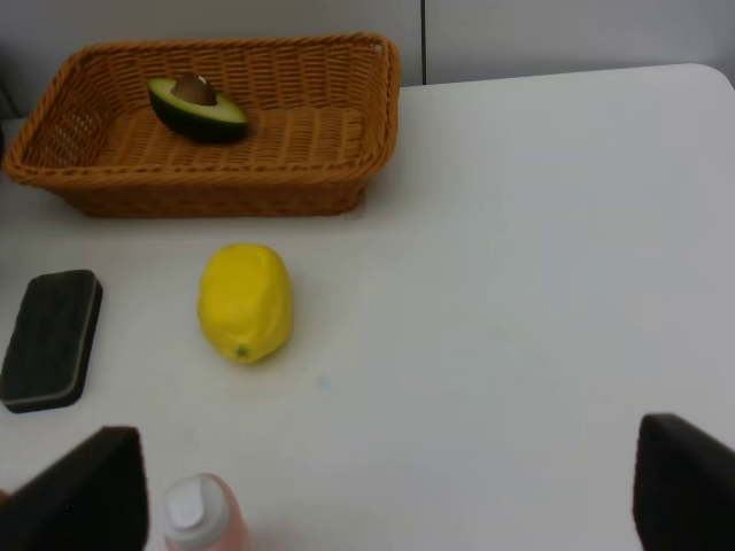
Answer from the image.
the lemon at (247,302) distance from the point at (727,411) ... 290 millimetres.
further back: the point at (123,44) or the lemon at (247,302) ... The point at (123,44).
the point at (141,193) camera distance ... 511 millimetres.
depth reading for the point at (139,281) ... 507 millimetres.
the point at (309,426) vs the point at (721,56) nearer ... The point at (309,426).
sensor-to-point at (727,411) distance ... 407 millimetres.
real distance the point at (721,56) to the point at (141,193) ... 536 millimetres.
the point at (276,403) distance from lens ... 432 millimetres.
